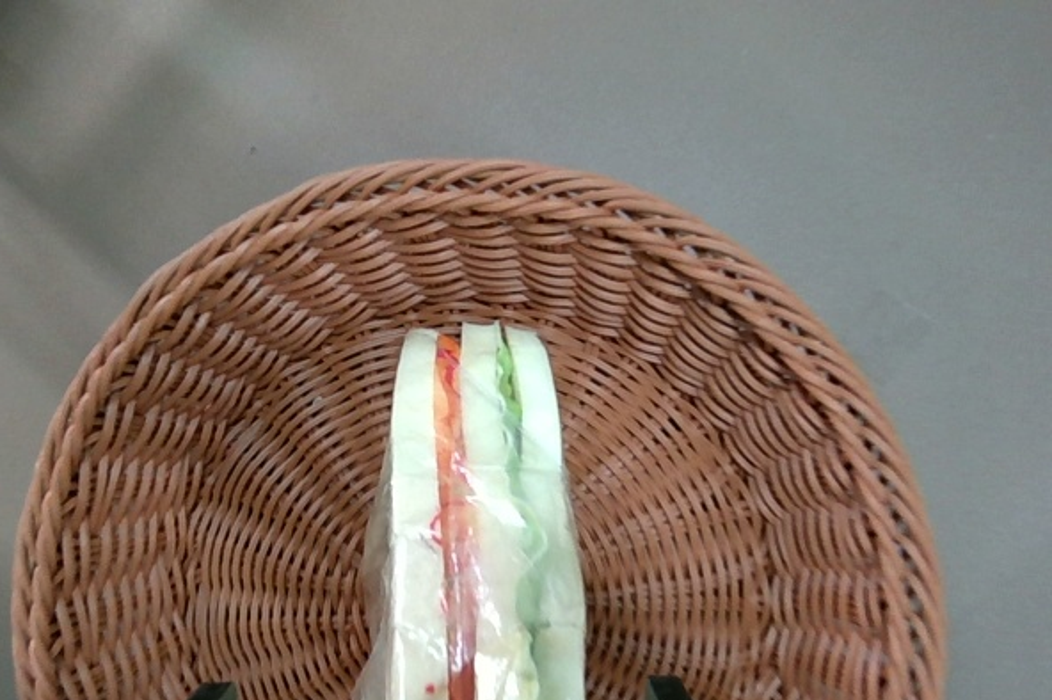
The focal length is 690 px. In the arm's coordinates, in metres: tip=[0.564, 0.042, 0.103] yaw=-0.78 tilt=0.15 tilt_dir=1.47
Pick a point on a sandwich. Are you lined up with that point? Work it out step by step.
Sandwich: at (478, 585)
Spot straight below the gripper: (437, 656)
Offset right in the picture ~ 0.010 m
Offset up in the picture ~ 0.018 m
Picture right, in the arm's axes = (cos(yaw), sin(yaw)) = (cos(-0.78), sin(-0.78)) = (0.711, -0.703)
Picture up, in the arm's axes = (-sin(yaw), cos(yaw)) = (0.703, 0.711)
Move = offset right * picture right + offset up * picture up = 0.010 * (0.711, -0.703) + 0.018 * (0.703, 0.711) = (0.020, 0.006) m
Goal = tip + move = (0.564, 0.042) + (0.020, 0.006) = (0.584, 0.048) m
Distance to move = sqrt(0.020**2 + 0.006**2) = 0.021 m
Lined up (within 0.02 m)? 0.021 >= 0.02, so no
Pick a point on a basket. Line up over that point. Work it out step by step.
Basket: at (752, 464)
Spot straight below the gripper: (437, 656)
Offset right in the picture ~ 0.094 m
Offset up in the picture ~ 0.040 m
Picture right, in the arm's axes = (cos(yaw), sin(yaw)) = (cos(-0.78), sin(-0.78)) = (0.711, -0.703)
Picture up, in the arm's axes = (-sin(yaw), cos(yaw)) = (0.703, 0.711)
Move = offset right * picture right + offset up * picture up = 0.094 * (0.711, -0.703) + 0.040 * (0.703, 0.711) = (0.095, -0.038) m
Goal = tip + move = (0.564, 0.042) + (0.095, -0.038) = (0.659, 0.004) m
Distance to move = sqrt(0.095**2 + (-0.038)**2) = 0.102 m
Already lined up (within 0.02 m)? 0.102 >= 0.02, so no
